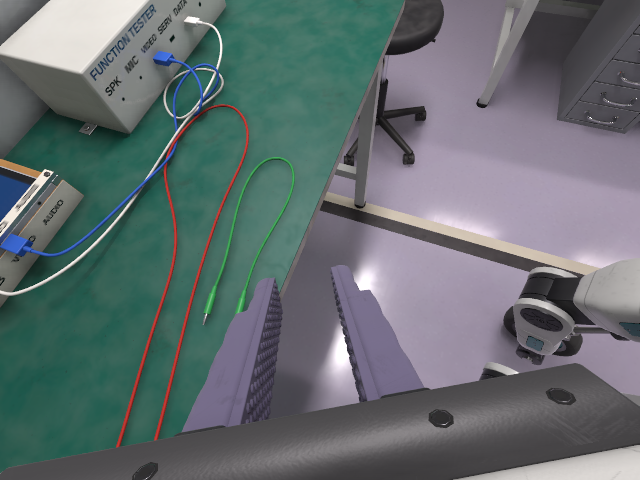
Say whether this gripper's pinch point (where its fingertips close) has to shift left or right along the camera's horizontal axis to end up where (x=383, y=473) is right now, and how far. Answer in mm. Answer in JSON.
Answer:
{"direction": "right", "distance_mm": 19}

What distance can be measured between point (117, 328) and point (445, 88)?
5.669 ft

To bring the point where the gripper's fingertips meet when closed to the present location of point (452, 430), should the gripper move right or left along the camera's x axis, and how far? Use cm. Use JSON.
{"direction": "right", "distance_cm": 3.3}

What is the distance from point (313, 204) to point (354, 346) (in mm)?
376

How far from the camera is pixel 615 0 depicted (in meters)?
1.296

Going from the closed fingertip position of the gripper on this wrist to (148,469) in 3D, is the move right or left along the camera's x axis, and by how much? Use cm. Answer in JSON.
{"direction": "left", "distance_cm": 2.5}

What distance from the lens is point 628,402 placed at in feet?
0.202

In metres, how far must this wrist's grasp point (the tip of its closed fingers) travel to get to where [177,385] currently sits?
0.279

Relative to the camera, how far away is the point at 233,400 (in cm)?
9.7

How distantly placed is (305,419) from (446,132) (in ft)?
5.425

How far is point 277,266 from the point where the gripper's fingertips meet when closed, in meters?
0.242

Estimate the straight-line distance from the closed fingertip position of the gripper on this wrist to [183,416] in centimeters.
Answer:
27.9

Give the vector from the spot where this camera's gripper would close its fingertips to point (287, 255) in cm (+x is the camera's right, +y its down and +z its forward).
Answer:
(-3.5, -1.0, 24.3)

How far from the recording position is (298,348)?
1167 mm

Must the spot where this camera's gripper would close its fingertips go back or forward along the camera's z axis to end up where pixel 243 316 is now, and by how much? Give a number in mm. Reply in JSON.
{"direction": "back", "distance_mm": 53}

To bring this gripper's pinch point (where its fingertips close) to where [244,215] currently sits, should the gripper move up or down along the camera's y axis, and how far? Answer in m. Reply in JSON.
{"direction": "up", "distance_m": 0.066}

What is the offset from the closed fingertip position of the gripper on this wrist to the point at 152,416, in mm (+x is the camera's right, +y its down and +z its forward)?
(-181, 169, 171)

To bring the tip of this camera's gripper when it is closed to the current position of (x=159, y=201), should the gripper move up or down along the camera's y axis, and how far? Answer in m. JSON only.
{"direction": "up", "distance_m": 0.089}

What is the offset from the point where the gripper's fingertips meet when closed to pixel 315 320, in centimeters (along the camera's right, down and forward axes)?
(-0.8, 26.1, 99.8)

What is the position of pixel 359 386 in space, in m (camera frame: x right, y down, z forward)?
(0.012, 0.045, 0.102)
